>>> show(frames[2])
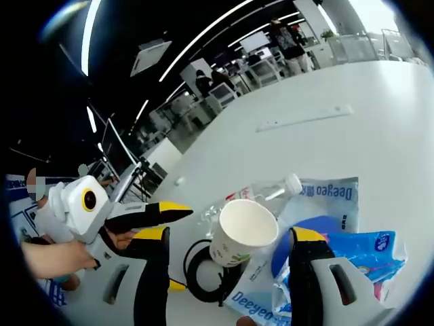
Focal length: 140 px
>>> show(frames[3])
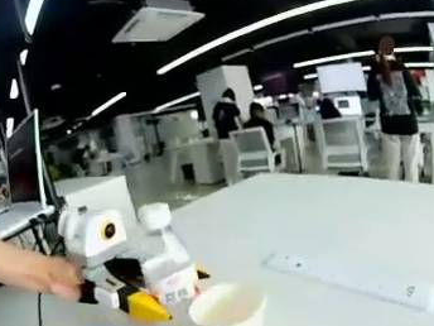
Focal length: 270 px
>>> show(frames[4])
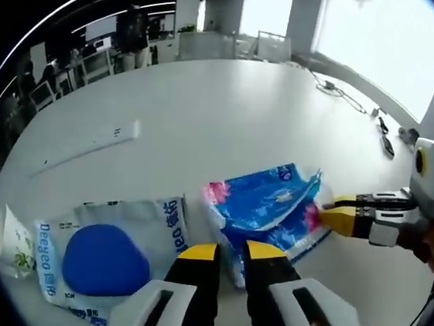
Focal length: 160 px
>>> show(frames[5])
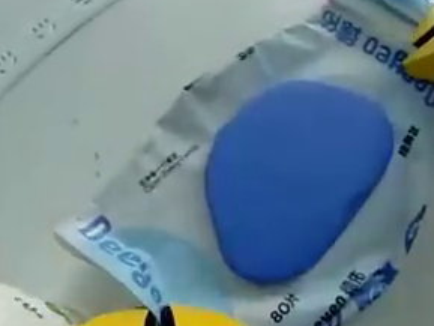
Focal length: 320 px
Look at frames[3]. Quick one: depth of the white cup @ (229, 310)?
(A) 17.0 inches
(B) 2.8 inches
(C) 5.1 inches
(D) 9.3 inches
(D) 9.3 inches
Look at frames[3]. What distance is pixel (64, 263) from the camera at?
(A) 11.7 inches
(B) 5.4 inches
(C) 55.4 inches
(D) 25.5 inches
(A) 11.7 inches
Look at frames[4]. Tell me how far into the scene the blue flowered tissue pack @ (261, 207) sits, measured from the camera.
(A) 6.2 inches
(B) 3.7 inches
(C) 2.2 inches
(A) 6.2 inches
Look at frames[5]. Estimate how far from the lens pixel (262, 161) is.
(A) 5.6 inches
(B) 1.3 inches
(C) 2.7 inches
(A) 5.6 inches
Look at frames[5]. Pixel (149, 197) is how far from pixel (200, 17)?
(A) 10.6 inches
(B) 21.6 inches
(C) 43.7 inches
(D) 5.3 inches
(D) 5.3 inches
